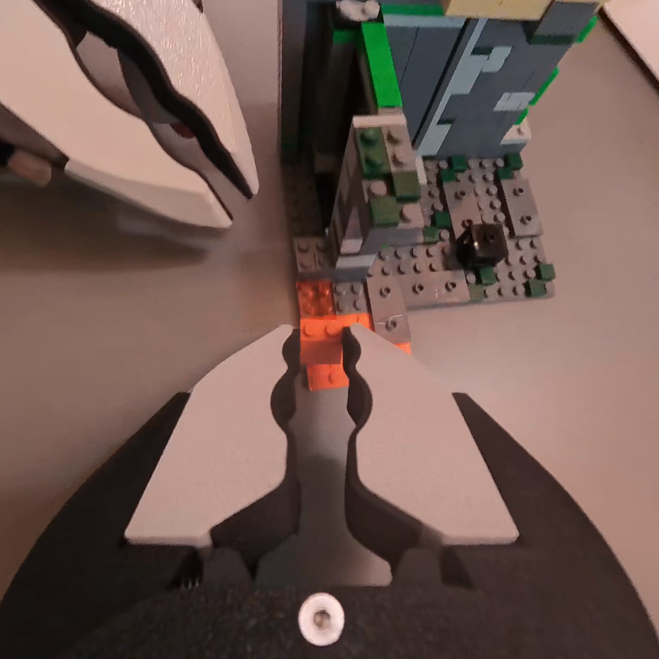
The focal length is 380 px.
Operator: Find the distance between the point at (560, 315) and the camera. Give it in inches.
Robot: 7.6 inches
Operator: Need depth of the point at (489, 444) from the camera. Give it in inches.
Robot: 3.1 inches
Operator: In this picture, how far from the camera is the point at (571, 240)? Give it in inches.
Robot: 8.2 inches
